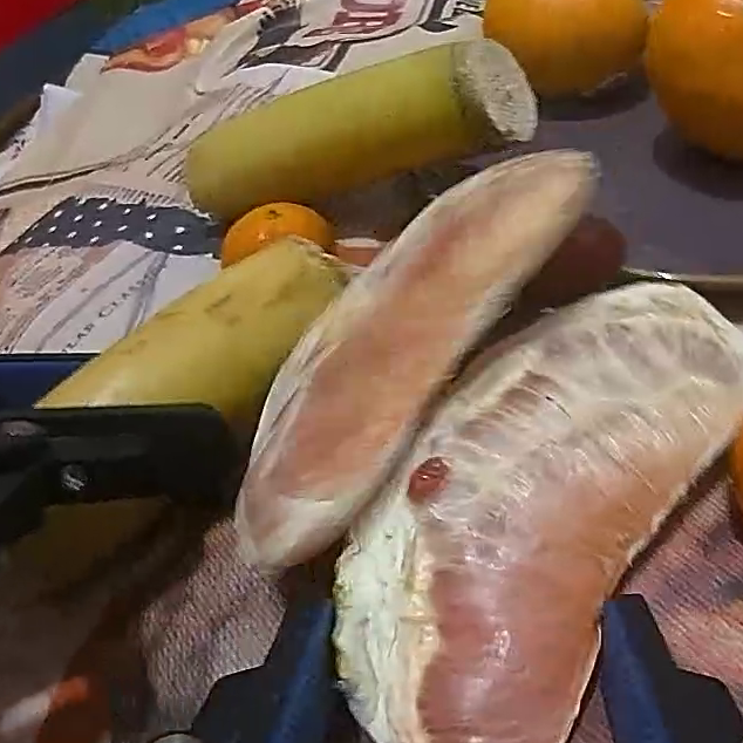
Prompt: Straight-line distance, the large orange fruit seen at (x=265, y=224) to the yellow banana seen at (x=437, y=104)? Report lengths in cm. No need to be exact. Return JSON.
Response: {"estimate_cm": 6}

